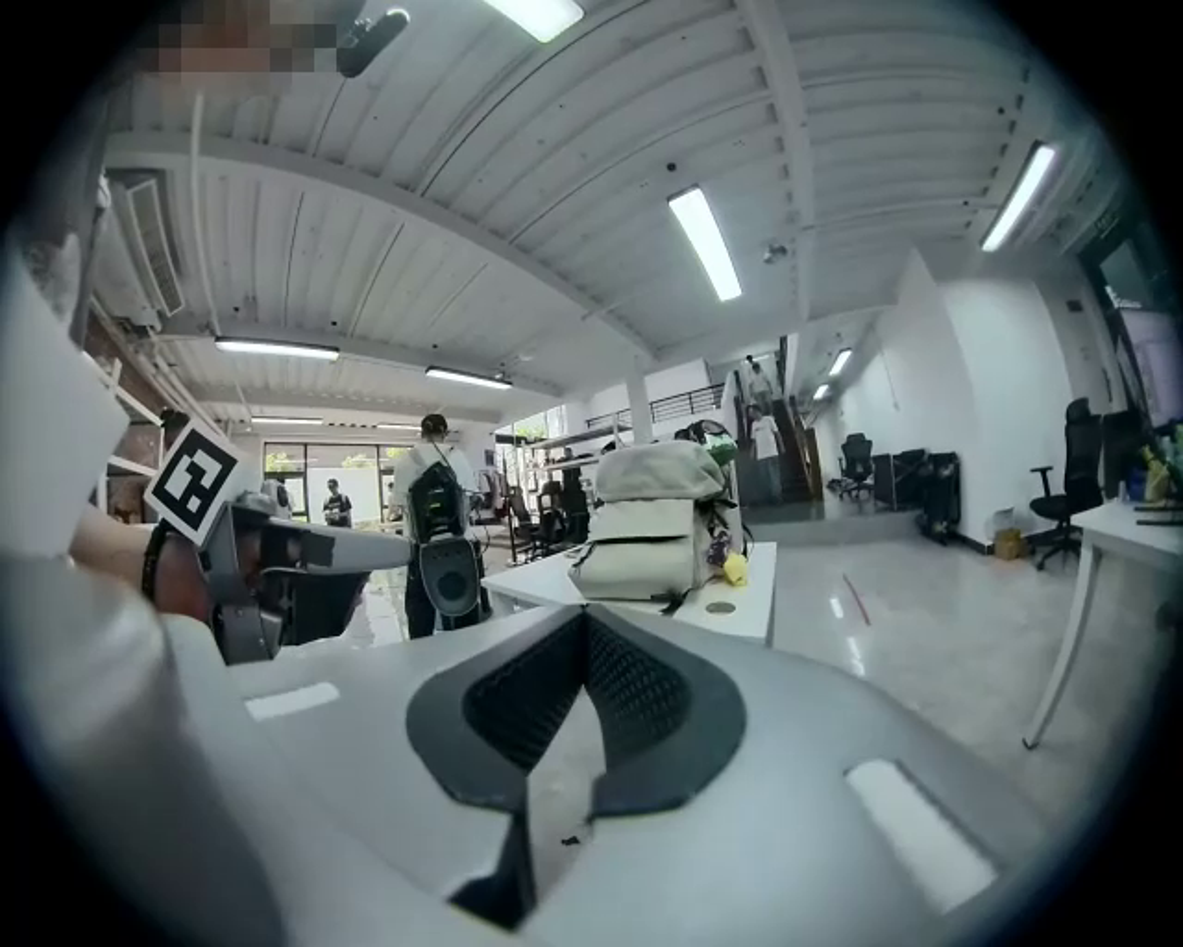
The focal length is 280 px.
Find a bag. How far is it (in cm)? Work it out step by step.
Pixel: (651, 531)
Endpoints: (638, 597), (661, 442)
Apparent size = sqrt((661 - 638)^2 + (597 - 442)^2) = 157 px
True size: about 33.5 cm
Depth = focal length * true size / apparent size = 280 * 33.5 / 157 = 59.7 cm
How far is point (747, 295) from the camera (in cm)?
248.2
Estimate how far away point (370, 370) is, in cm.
291.7
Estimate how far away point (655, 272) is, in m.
2.18
